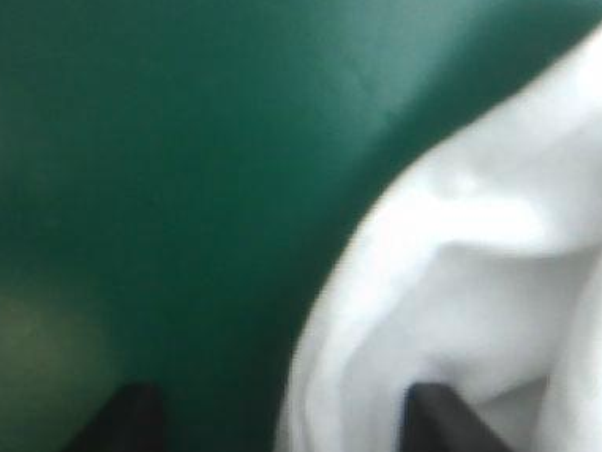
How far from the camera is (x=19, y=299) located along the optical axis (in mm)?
111

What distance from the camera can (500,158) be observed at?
0.10 metres

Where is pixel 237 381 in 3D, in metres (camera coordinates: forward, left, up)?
(0.118, 0.010, -0.024)

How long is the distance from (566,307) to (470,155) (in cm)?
2.8

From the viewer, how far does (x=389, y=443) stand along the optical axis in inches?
4.58

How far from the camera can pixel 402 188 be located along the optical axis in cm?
10.6

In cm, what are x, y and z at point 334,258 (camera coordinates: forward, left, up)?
(11.2, -0.5, -0.5)

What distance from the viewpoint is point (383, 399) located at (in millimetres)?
114

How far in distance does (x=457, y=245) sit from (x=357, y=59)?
0.093 ft

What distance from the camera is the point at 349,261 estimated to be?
0.11m

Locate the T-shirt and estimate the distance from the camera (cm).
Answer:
(479,291), 11.1 cm

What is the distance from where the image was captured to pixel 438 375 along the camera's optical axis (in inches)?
4.56

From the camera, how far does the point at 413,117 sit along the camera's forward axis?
0.11m

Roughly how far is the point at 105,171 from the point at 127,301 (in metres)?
0.02

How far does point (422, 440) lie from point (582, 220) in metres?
0.04
